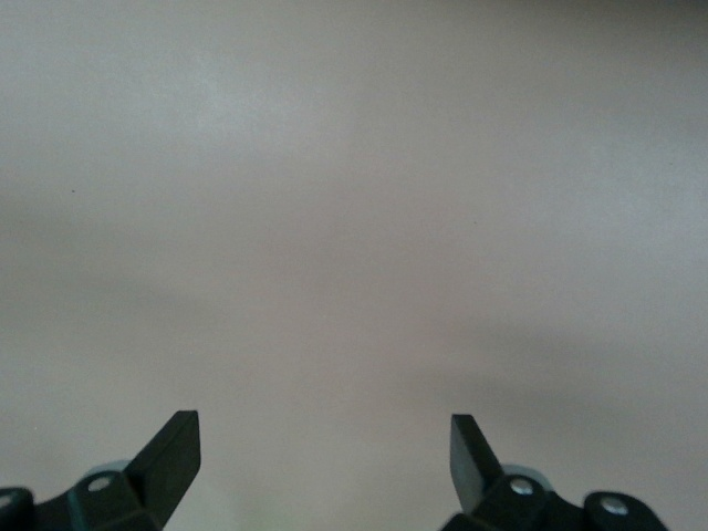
Which sits closer to the camera, the point at column 467, row 136 or the point at column 3, row 323, in this frame?

The point at column 467, row 136.

What's the distance from my viewpoint to the point at column 42, row 33, in mm?

Roughly 527 mm.

Is the point at column 652, row 64 nearer the camera than the point at column 27, row 207 is? Return a boolean.

True

